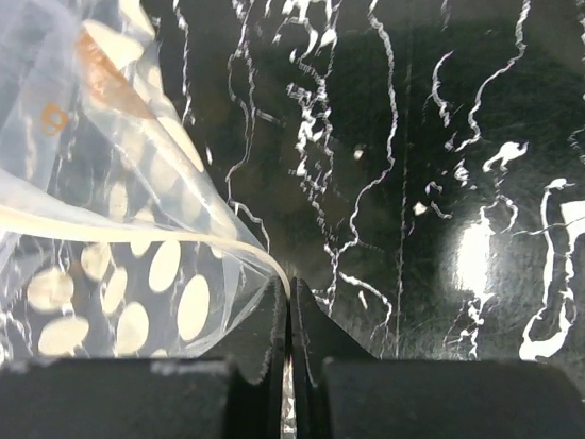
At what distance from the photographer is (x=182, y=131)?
0.295 meters

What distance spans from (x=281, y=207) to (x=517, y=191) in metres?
0.138

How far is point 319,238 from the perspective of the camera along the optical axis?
26.4 centimetres

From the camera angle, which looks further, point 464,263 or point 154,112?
point 154,112

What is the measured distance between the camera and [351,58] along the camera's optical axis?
25.3 centimetres

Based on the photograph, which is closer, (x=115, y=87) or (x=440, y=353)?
(x=440, y=353)

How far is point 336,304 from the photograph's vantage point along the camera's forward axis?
0.860ft

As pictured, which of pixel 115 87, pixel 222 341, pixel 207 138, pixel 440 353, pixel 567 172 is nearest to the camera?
pixel 222 341

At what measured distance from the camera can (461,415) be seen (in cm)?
3.1

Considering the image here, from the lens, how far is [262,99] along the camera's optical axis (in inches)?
10.74

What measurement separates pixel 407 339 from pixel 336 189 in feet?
0.331

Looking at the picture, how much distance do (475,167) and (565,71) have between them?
0.064 m

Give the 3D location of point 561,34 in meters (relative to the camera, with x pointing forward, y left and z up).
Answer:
(0.216, -0.139, 0.096)

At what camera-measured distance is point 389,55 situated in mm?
245

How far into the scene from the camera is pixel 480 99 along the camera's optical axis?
0.230 metres

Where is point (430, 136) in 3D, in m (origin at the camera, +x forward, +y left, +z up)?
(0.240, -0.079, 0.047)

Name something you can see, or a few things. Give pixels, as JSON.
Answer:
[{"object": "zipper strip", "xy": [110, 229]}]

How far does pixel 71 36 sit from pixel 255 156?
0.181 meters
